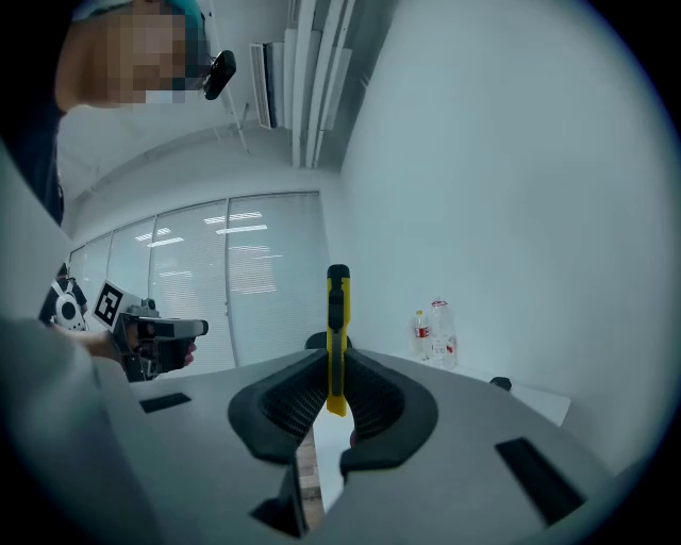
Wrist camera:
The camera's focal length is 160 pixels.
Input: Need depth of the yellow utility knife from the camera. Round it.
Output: 0.1 metres.
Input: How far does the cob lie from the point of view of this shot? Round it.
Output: No cob in view.
